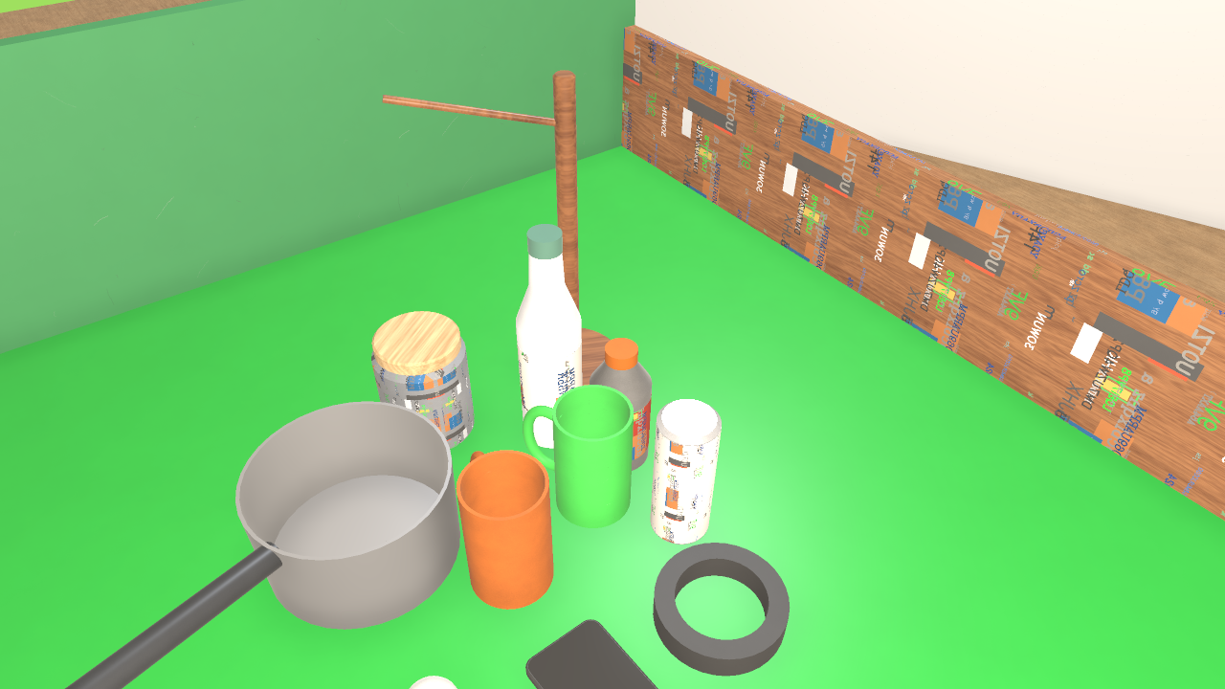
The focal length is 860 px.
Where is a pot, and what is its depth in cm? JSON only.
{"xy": [326, 510], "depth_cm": 78.5}
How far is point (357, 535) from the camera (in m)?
0.764
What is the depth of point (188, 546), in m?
0.757
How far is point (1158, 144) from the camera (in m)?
2.608
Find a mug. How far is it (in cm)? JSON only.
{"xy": [585, 461], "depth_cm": 72.3}
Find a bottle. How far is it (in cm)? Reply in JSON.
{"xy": [547, 330], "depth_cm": 76.3}
